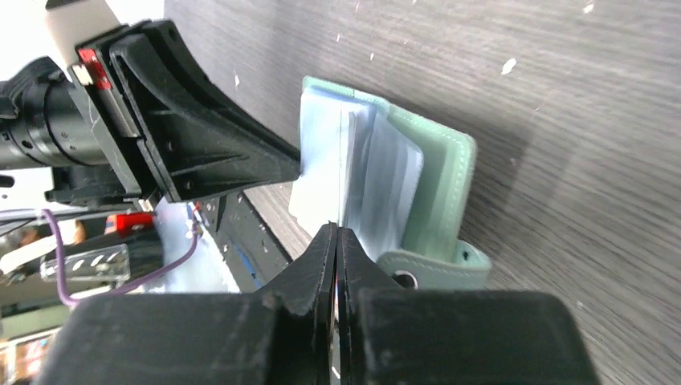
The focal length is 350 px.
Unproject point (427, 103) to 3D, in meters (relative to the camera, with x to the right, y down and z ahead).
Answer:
(0.041, -0.043, 0.167)

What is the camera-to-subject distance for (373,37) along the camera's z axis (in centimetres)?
19.2

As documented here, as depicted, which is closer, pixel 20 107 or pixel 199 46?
pixel 20 107

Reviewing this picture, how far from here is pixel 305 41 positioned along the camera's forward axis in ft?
0.799

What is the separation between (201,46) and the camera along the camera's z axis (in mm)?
416

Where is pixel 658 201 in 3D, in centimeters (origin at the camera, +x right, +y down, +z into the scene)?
(9.6, 0.2, 10.5)

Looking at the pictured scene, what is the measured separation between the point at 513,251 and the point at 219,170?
0.174m

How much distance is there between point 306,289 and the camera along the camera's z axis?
0.080 meters

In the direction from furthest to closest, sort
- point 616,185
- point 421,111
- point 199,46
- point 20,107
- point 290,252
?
1. point 199,46
2. point 290,252
3. point 20,107
4. point 421,111
5. point 616,185

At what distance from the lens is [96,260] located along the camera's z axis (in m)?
0.682

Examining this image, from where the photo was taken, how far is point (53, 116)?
0.196m

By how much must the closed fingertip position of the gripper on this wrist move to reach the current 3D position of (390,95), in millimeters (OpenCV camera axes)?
(29, -69, 36)

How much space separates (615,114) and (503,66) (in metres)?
0.044

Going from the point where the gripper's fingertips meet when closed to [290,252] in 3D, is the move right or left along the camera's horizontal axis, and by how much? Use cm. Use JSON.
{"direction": "left", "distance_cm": 4.1}

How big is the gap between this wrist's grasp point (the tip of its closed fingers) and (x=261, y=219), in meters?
0.202

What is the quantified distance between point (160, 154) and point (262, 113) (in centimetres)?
12.5

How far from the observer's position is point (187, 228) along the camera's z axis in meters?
0.554

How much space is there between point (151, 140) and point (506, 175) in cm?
18.1

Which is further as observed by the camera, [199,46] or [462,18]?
[199,46]

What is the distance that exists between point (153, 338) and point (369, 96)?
17.2cm

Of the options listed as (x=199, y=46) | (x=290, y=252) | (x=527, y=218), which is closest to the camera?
(x=527, y=218)

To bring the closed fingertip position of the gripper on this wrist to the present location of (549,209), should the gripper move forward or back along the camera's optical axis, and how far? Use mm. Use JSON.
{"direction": "back", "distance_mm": 21}

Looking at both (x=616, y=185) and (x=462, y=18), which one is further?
(x=462, y=18)

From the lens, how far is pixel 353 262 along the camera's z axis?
0.099 m

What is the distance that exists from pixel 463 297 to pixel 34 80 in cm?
26.9

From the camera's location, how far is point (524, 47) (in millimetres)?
130

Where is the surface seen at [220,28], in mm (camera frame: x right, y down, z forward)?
(-129, -175, 364)
